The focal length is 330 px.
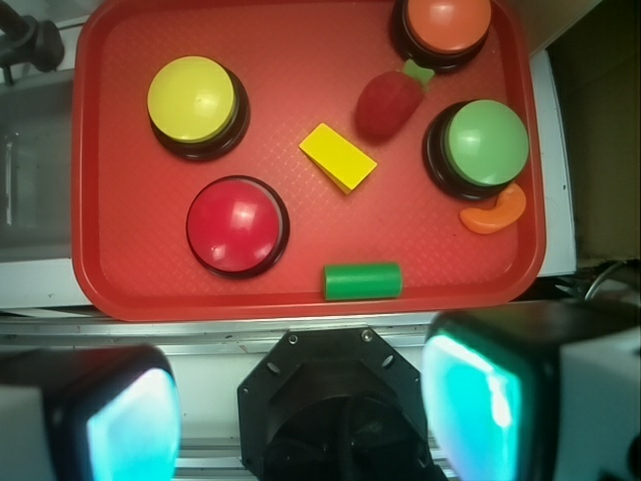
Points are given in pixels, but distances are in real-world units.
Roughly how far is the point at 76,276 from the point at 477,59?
0.41 m

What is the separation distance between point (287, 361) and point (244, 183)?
0.14 metres

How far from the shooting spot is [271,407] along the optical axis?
0.24 meters

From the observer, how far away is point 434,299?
28.2cm

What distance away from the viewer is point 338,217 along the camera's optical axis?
29.0cm

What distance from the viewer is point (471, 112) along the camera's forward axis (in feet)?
0.89

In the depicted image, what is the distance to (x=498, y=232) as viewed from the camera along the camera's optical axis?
300 mm

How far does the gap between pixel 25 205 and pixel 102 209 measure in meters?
0.09

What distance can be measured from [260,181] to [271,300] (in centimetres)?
9.9

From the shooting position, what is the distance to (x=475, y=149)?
0.27 metres

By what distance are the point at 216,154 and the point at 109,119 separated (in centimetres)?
10.7

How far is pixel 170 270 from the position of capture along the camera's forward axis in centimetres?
27.9

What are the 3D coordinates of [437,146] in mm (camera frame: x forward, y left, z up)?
(277, -97, 78)

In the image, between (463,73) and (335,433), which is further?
(463,73)

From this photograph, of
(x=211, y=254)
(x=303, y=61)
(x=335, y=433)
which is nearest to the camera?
(x=335, y=433)

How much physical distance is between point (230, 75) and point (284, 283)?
0.18m

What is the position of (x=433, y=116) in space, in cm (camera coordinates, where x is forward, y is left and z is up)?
(30.2, -10.2, 11.2)

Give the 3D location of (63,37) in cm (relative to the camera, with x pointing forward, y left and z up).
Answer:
(28.9, 25.2, 20.1)

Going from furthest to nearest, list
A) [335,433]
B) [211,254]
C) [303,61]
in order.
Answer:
[303,61], [211,254], [335,433]

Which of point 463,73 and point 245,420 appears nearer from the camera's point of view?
point 245,420

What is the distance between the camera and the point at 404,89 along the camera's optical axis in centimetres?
25.7

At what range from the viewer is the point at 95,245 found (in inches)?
10.64

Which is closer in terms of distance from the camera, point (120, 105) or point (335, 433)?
point (335, 433)
